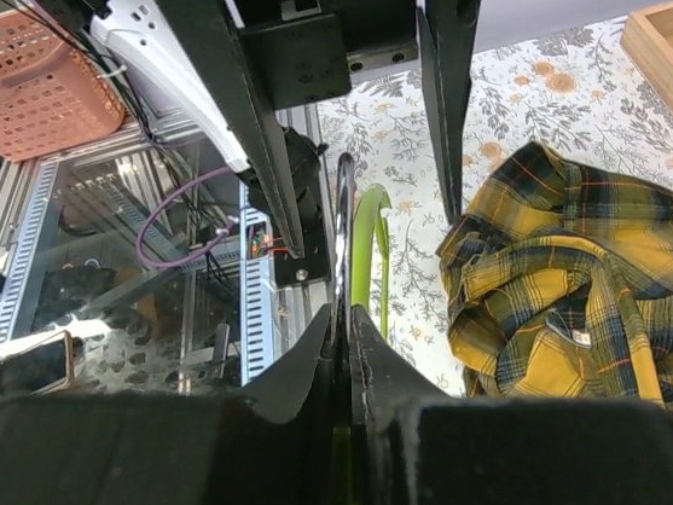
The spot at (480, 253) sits nineteen inches from the camera.
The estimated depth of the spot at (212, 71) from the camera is six inches.
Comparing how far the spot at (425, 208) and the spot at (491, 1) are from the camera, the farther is the spot at (491, 1).
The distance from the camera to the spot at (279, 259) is twenty-four inches.
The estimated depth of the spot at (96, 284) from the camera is twenty-six inches.
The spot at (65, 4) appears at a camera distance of sixteen inches.
